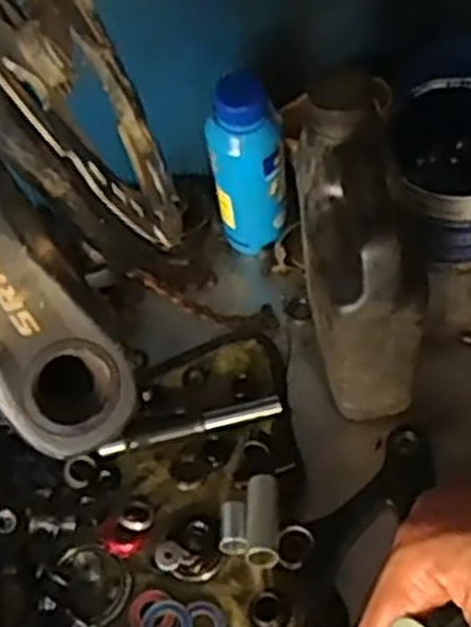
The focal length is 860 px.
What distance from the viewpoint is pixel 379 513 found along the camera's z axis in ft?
1.741

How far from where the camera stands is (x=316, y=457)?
0.563 m

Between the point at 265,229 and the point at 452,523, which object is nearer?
the point at 452,523

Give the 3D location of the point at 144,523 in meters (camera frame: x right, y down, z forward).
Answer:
(-0.056, 0.131, 0.539)

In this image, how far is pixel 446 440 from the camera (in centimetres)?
55.0

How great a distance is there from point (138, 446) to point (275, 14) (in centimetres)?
29.9

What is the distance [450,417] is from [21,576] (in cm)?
28.8

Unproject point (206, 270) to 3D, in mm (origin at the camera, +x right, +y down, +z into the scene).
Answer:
(-21, -32, 641)

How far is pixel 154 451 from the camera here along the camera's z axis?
0.568 m

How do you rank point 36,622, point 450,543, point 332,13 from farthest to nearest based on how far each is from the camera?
point 332,13
point 36,622
point 450,543

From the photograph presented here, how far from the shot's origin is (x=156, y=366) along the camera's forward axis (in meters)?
0.602

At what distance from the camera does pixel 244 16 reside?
0.575 metres

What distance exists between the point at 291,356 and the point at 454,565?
11.66 inches

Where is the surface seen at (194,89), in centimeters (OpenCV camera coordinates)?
(-2.9, -15.8, 61.3)

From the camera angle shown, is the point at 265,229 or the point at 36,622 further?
the point at 265,229

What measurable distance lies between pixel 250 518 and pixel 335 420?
0.312 ft

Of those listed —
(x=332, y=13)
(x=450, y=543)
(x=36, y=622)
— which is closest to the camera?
(x=450, y=543)

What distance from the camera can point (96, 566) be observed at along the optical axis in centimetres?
53.3

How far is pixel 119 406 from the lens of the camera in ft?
0.984

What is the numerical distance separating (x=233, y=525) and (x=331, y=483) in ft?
0.229

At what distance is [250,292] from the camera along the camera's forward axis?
632 mm

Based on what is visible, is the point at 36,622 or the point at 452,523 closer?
the point at 452,523

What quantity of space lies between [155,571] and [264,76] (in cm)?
33.9
